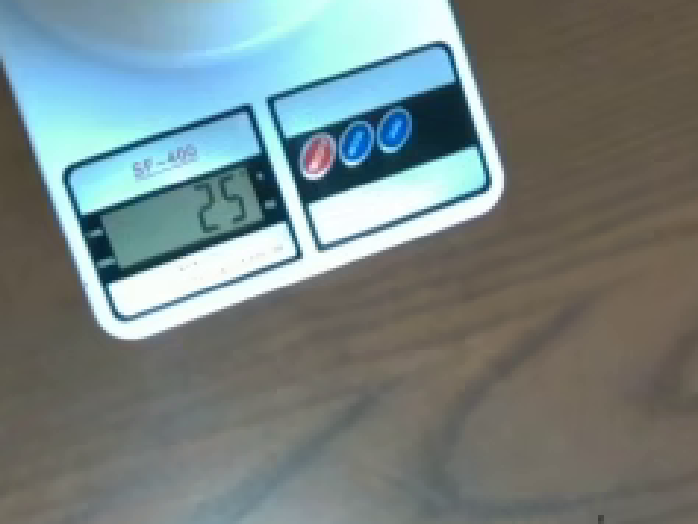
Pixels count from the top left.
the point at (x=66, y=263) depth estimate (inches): 13.1
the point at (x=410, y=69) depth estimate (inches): 13.4
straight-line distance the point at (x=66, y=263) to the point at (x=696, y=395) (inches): 9.5
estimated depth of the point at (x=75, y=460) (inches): 12.9
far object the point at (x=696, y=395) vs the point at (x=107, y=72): point at (x=696, y=395)
